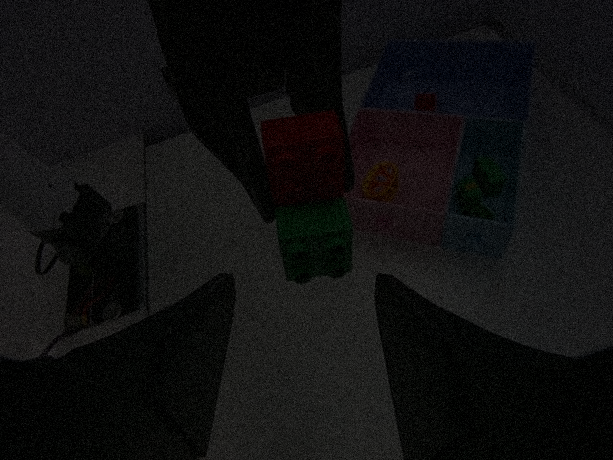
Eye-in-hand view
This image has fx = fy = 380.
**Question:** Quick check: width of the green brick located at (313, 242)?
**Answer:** 3.0 cm

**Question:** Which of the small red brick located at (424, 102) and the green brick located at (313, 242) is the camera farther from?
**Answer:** The small red brick

